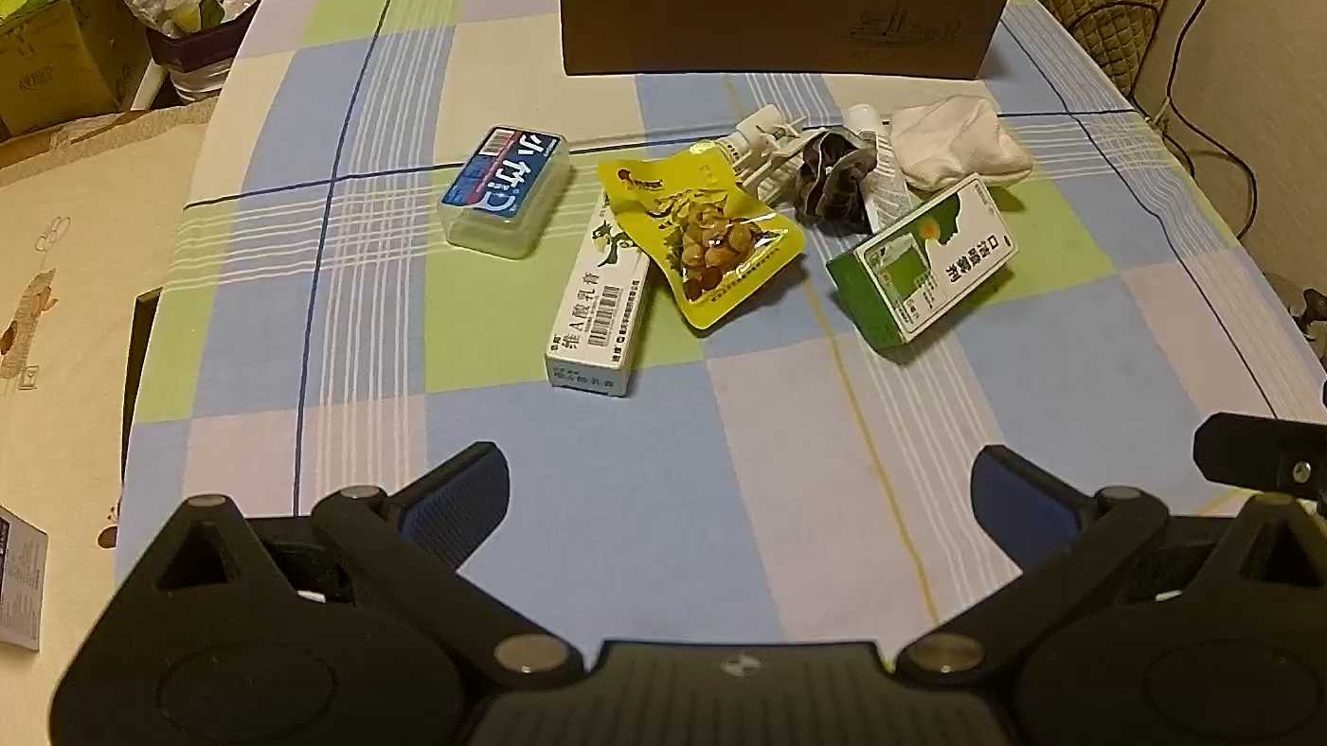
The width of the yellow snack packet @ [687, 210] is 6.4 centimetres.
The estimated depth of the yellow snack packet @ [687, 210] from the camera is 39.0 centimetres.
